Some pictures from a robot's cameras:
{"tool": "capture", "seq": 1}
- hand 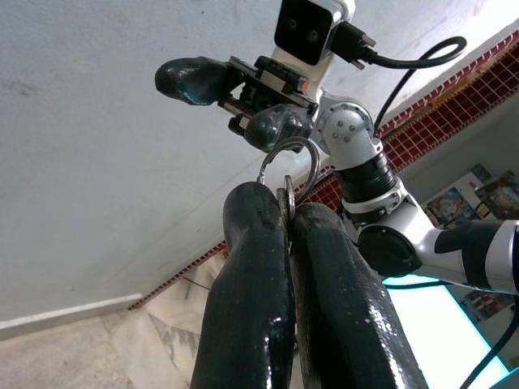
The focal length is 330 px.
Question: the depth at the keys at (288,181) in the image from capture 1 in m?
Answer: 0.120

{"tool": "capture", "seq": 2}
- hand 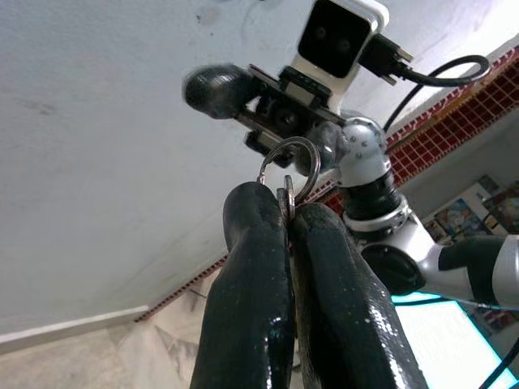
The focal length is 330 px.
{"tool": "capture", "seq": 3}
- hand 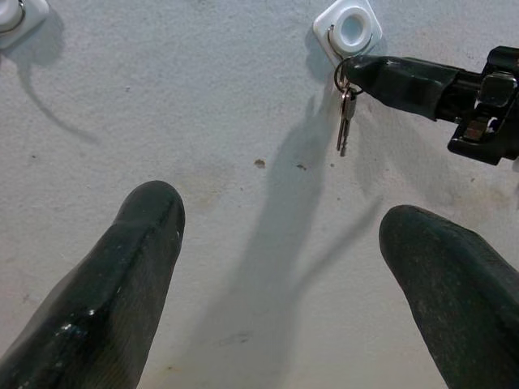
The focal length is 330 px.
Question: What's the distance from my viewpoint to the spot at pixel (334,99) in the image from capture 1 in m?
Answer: 0.306

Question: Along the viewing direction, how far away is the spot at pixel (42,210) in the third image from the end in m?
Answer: 0.513

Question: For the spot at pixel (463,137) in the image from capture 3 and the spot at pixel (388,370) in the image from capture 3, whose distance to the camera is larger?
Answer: spot at pixel (388,370) in the image from capture 3

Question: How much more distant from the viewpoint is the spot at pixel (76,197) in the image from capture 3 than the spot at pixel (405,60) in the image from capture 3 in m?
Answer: 0.047

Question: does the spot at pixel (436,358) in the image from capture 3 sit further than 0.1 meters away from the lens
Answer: no

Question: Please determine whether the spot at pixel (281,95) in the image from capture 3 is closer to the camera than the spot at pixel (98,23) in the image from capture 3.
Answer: no

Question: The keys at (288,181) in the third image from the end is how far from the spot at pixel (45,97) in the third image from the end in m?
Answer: 0.349

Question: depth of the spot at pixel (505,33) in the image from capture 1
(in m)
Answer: 0.869

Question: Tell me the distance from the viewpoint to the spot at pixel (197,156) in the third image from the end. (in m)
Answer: 0.659

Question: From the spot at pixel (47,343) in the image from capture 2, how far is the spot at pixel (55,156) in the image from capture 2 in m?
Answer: 0.785

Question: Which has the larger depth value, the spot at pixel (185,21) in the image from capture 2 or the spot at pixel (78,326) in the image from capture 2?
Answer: spot at pixel (78,326) in the image from capture 2

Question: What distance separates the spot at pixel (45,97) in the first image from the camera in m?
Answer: 0.351

